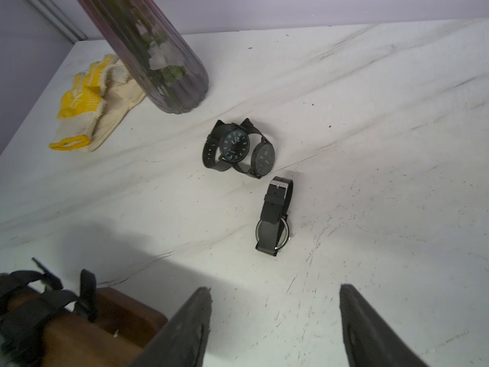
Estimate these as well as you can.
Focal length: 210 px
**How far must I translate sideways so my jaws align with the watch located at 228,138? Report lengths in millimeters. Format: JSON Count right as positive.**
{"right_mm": -55}

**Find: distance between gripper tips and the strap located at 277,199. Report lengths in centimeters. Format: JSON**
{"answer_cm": 13.5}

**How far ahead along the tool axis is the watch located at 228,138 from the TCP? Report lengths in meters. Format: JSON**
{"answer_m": 0.180}

